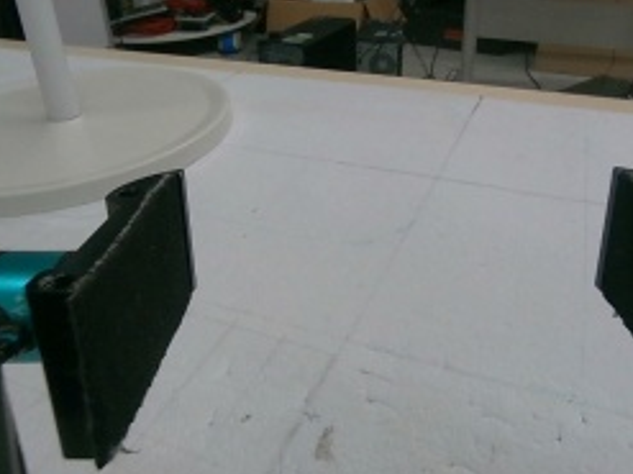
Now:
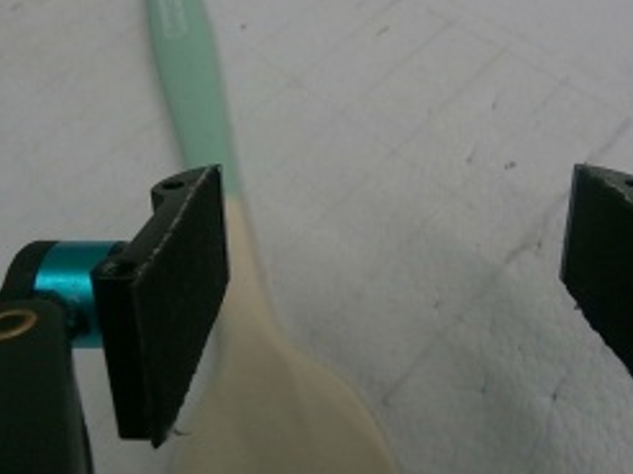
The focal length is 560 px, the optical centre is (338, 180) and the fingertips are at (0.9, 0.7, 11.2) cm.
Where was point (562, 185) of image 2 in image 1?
[291, 423]
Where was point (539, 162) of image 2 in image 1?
[270, 409]
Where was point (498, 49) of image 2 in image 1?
[227, 326]
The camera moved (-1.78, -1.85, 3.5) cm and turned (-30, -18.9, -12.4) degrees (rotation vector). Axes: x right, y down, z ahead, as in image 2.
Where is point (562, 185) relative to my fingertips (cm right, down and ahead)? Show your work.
Same point in image 1: (291, 423)
Lens distortion: small
With the camera's turn undone = (291, 423) rotated by (30, 18.9, 12.4) degrees = (461, 122)
Disparity in x = 461 − 562 = -101 px
Pixels from centre = 461 − 338 = 123 px
Depth = (focal length × move right − pixels from centre × move ahead) / disparity = (560 × (-1.78) − 123 × 3.5) / (-101) = (-996.8 − 430.5) / (-101) = -1427.3 / (-101) = 14.1 cm
Right of the camera = (x − centre x) × depth / focal length = (562 − 338) × 14.1 / 560 = 5.6 cm
Down from the camera = (y − centre y) × depth / focal length = (185 − 180) × 14.1 / 560 = 0.1 cm
Offset = (right, down, depth) − fingertips = (5.6, 0.1, 14.1) − (0.9, 0.7, 11.2) = (4.7, -0.6, 2.9) cm
Between the fingers? no
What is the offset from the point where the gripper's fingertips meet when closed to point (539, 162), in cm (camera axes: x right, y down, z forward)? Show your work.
Same point in image 1: (270, 409)
Lens distortion: small
With the camera's turn undone = (270, 409) rotated by (30, 18.9, 12.4) degrees = (444, 105)
Disparity in x = 444 − 539 = -95 px
Pixels from centre = 444 − 338 = 106 px
Depth = (focal length × move right − pixels from centre × move ahead) / disparity = (560 × (-1.78) − 106 × 3.5) / (-95) = (-996.8 − 371) / (-95) = -1367.8 / (-95) = 14.4 cm
Right of the camera = (x − centre x) × depth / focal length = (539 − 338) × 14.4 / 560 = 5.2 cm
Down from the camera = (y − centre y) × depth / focal length = (162 − 180) × 14.4 / 560 = -0.5 cm
Offset = (right, down, depth) − fingertips = (5.2, -0.5, 14.4) − (0.9, 0.7, 11.2) = (4.3, -1.2, 3.2) cm
Between the fingers? no
